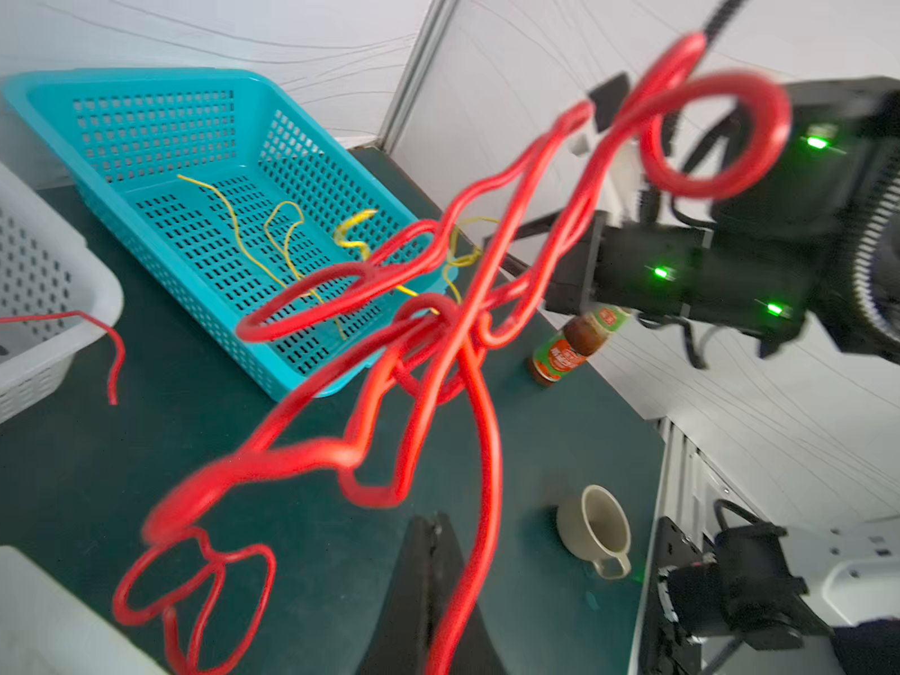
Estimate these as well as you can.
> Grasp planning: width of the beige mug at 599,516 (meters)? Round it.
roughly 0.07 m
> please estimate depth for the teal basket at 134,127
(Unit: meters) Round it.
About 0.38 m from the camera.
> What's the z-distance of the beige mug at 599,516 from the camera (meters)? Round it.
Somewhere near 0.44 m.
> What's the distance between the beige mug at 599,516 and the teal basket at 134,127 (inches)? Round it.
Somewhere around 25 in.
